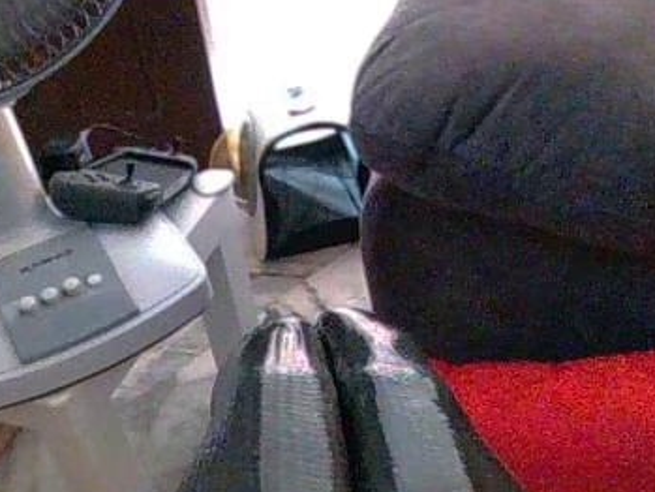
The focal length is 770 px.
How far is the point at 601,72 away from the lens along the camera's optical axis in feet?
1.36

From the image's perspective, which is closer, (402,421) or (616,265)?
(402,421)

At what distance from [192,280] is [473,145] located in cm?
27.0

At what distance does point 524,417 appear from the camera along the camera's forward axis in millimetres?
400

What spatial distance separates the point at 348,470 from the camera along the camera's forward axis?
0.218 feet

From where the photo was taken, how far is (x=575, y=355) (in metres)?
0.51

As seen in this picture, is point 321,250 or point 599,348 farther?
point 321,250

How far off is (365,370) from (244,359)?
0.048ft

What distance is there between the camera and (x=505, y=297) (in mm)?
497

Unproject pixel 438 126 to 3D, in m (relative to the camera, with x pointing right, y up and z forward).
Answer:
(0.060, 0.065, 0.427)

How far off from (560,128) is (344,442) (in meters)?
0.37

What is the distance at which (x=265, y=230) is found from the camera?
46.34 inches

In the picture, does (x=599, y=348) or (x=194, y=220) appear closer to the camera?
(x=599, y=348)

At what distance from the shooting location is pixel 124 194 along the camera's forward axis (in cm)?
62.8

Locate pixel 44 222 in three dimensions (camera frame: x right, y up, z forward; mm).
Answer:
(-243, 20, 634)

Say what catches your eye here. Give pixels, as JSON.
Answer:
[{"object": "small black bag", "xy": [314, 196]}]

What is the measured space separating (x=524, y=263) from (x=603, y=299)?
51 millimetres

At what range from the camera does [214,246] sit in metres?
0.77
